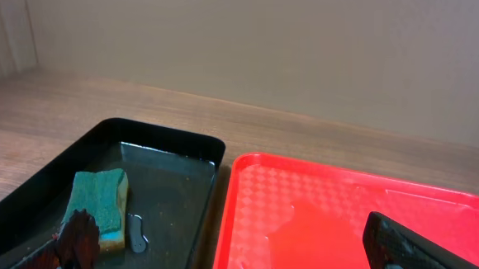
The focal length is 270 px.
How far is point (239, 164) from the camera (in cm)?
39.5
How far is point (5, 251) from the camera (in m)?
0.248
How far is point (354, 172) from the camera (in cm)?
41.3
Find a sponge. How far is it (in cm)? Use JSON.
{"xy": [99, 194], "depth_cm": 28.7}
